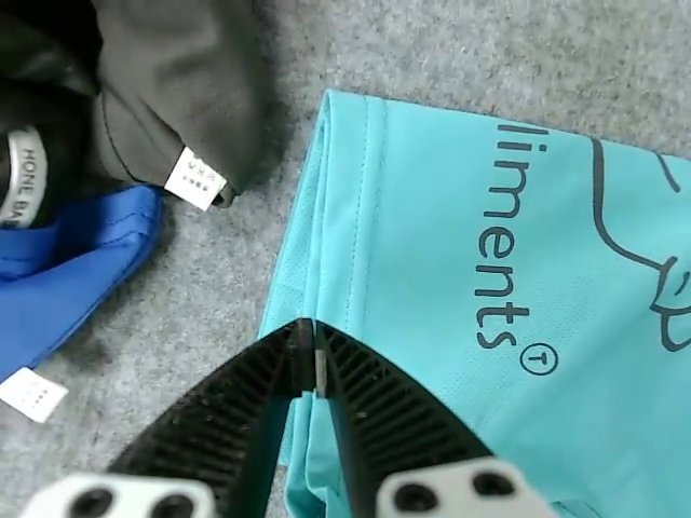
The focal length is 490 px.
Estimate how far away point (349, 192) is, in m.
0.166
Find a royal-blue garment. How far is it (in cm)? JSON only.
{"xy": [61, 269], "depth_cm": 15.5}
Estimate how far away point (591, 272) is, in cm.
16.9
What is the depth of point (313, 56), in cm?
17.3
